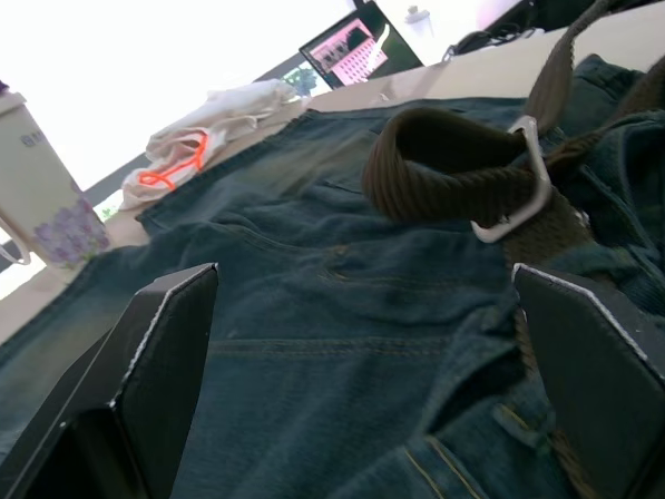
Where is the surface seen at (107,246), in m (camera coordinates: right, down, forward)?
(-0.234, -0.003, 0.454)

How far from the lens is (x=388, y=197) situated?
0.16 m

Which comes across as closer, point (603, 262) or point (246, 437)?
point (603, 262)

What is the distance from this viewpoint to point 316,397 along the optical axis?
7.53 inches

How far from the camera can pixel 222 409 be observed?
209mm

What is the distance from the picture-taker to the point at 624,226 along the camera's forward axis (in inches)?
6.58

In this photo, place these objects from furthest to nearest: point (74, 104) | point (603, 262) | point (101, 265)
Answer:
1. point (74, 104)
2. point (101, 265)
3. point (603, 262)

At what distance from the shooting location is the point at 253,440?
0.19m

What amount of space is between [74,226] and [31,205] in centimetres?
4.0

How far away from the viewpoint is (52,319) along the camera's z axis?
1.209 ft

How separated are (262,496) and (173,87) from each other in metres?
0.89

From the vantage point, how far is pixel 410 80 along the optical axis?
596mm

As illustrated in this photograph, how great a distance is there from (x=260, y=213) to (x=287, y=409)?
0.644 feet

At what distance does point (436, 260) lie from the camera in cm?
23.0

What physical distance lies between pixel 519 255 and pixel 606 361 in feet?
0.33

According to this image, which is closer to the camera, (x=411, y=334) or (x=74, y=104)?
(x=411, y=334)

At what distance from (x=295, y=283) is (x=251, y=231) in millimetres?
88

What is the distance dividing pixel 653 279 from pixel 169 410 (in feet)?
0.48

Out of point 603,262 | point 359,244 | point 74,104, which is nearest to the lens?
point 603,262

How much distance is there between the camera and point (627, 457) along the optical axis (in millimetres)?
65

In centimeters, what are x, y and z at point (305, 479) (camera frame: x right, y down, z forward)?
(-1.0, 8.4, 15.9)

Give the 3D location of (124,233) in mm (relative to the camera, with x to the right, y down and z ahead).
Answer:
(-239, -18, 501)

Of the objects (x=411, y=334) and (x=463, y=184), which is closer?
(x=463, y=184)
